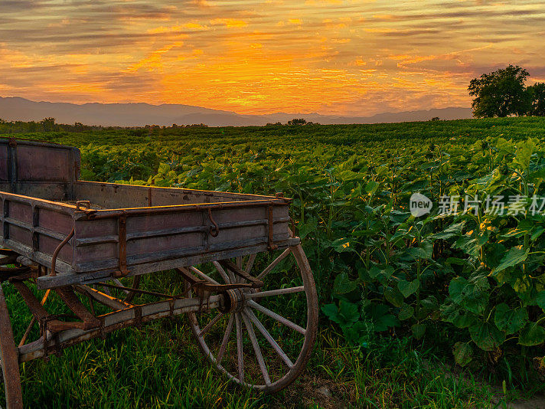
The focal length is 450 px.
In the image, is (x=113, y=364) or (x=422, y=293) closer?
(x=113, y=364)

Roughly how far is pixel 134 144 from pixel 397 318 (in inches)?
1252

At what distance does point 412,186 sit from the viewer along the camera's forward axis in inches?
212

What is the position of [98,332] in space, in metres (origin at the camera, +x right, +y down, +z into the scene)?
(-1.19, 0.87, 3.05)

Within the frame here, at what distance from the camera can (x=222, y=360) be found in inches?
174

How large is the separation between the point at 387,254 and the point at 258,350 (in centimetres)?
153

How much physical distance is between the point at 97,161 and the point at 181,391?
9474mm

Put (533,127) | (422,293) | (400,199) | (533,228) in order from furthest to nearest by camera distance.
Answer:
(533,127)
(400,199)
(422,293)
(533,228)

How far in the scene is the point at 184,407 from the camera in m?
3.42

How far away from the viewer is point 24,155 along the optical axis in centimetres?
568

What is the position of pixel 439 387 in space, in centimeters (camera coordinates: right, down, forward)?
(138, 152, 370)

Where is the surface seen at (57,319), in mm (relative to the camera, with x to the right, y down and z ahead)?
(-1471, 790, 3071)

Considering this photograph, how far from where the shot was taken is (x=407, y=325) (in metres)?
4.59

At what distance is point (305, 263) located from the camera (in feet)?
11.7

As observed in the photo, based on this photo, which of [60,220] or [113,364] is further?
[113,364]

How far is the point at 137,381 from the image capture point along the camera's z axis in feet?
12.3

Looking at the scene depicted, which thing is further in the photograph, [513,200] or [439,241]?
[439,241]

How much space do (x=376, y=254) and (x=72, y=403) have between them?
3.02 m

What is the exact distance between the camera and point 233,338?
4680 millimetres

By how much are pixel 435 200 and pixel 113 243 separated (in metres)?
4.01

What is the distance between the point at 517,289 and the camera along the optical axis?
349 cm

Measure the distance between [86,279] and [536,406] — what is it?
3585 mm

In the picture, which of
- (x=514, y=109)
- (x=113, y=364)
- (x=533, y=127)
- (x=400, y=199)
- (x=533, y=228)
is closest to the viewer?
(x=533, y=228)
